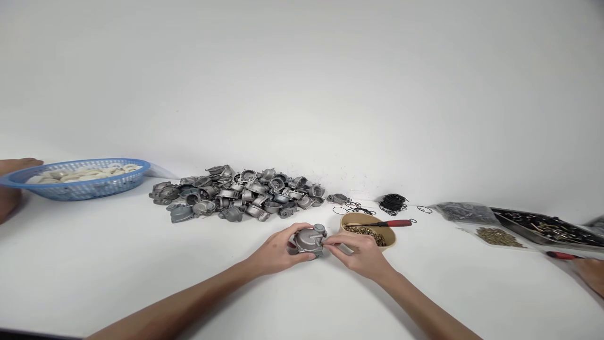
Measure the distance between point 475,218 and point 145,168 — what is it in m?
1.30

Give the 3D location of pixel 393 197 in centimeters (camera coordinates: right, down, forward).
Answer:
(37.4, 15.3, 59.0)

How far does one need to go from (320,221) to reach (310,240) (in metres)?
0.18

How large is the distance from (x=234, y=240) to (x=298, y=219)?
0.19 meters

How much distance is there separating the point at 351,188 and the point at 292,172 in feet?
0.91

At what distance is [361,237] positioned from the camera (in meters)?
0.28

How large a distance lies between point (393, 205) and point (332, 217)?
27.5 cm

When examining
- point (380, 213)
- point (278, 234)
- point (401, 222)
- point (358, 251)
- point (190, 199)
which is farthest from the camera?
point (380, 213)

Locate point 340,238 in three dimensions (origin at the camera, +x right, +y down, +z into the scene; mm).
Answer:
(76, 178, 284)

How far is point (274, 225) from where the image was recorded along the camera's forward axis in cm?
44.1

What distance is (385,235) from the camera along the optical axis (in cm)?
43.7

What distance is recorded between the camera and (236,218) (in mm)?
417

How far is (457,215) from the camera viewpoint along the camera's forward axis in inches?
22.68

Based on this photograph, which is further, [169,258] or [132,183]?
[132,183]

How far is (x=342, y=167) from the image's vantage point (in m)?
0.59

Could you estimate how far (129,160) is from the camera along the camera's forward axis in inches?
23.84

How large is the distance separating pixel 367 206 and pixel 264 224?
16.79 inches

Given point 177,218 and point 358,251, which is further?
point 177,218

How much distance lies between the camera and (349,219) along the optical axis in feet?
1.60

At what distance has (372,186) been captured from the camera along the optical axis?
0.63 metres

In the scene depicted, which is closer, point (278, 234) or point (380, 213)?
point (278, 234)

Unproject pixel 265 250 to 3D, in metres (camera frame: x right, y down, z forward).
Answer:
(-0.070, 0.209, 0.285)

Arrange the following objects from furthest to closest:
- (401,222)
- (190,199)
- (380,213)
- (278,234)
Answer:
(380,213) → (190,199) → (401,222) → (278,234)
